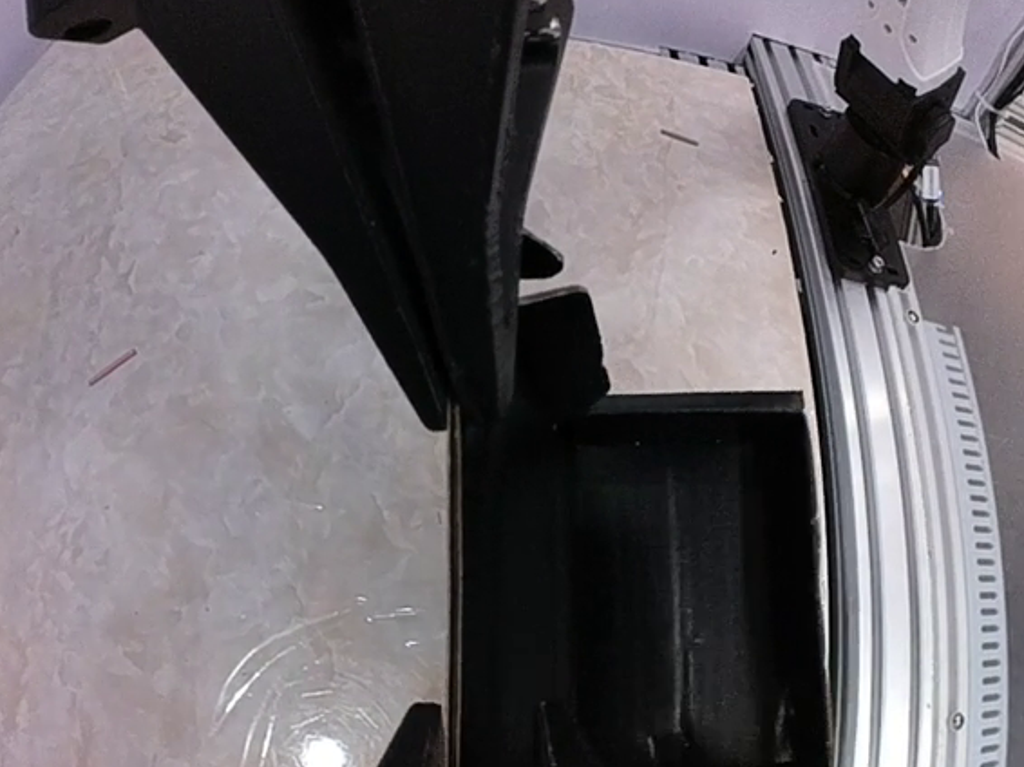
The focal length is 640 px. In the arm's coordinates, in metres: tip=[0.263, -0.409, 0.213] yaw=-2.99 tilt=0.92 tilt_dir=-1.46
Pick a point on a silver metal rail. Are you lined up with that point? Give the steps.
Silver metal rail: at (914, 539)
Going straight down, the gripper lands at: (465, 713)
Offset right in the picture ≈ 0.271 m
Offset up in the picture ≈ 0.071 m
Picture right, in the arm's axes = (cos(yaw), sin(yaw)) = (cos(-2.99), sin(-2.99)) = (-0.989, -0.151)
Picture up, in the arm's axes = (-sin(yaw), cos(yaw)) = (0.151, -0.989)
Move = offset right × picture right + offset up × picture up = 0.271 × (-0.989, -0.151) + 0.071 × (0.151, -0.989) = (-0.257, -0.111) m
Target = tip + move = (0.263, -0.409) + (-0.257, -0.111) = (0.006, -0.520) m
Length of the move = √((-0.257)² + (-0.111)²) = 0.280 m
Lined up (within 0.02 m)? 0.280 ≥ 0.02, so no
